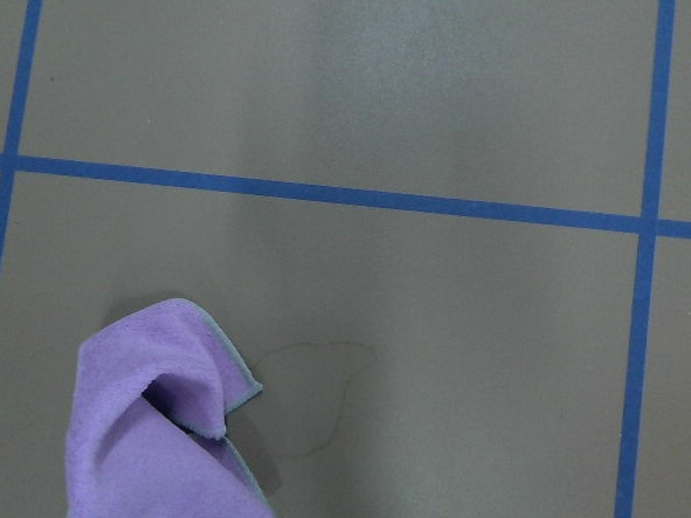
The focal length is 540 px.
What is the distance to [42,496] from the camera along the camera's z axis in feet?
1.088

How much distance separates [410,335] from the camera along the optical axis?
0.327 meters

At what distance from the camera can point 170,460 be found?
0.273 metres

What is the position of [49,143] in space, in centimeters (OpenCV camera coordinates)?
(-19.0, -7.4, 34.4)

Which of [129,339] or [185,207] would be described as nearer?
[129,339]

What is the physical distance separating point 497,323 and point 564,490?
104 mm

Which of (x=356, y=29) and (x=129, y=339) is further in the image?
(x=356, y=29)

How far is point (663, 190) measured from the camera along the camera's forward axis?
325 mm

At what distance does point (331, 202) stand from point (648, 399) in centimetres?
22.0

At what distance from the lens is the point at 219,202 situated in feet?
1.105

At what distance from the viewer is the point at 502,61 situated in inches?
13.15

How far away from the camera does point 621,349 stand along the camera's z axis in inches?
12.64

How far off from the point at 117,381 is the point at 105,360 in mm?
22

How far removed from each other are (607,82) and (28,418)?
1.354ft

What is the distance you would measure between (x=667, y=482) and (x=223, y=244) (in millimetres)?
297

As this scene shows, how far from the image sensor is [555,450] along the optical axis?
319mm

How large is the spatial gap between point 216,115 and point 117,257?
11.0cm

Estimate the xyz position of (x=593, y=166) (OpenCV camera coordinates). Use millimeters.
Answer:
(149, -56, 328)

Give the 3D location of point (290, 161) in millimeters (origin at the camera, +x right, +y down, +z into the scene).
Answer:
(-34, -61, 336)

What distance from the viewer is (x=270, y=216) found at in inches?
13.18

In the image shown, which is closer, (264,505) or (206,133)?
(264,505)
